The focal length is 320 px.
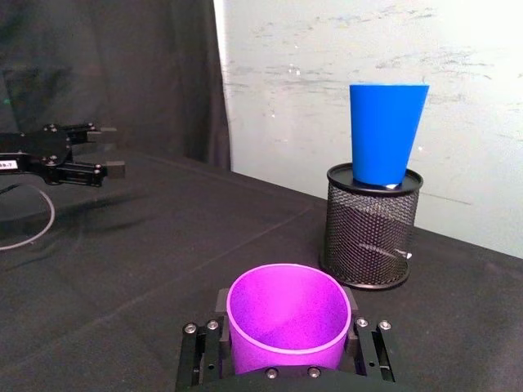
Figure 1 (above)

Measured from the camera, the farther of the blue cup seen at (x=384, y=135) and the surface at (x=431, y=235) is the surface at (x=431, y=235).
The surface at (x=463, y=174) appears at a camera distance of 60.6 centimetres.
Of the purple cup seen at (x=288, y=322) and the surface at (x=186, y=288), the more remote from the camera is the surface at (x=186, y=288).
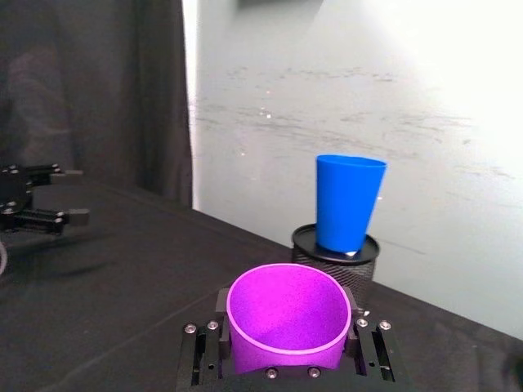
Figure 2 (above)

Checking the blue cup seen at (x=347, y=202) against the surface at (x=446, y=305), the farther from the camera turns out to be the surface at (x=446, y=305).
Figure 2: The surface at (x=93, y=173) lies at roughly 83.8 centimetres from the camera.
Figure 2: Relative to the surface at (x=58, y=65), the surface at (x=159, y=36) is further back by 14.8 centimetres.
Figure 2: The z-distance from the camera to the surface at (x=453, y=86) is 56.5 centimetres.
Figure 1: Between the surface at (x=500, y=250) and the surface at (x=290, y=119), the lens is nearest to the surface at (x=500, y=250).
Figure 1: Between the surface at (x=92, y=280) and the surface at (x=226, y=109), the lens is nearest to the surface at (x=92, y=280).
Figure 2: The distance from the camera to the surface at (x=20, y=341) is 28.9 centimetres.
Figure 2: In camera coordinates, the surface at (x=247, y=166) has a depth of 93.8 centimetres.
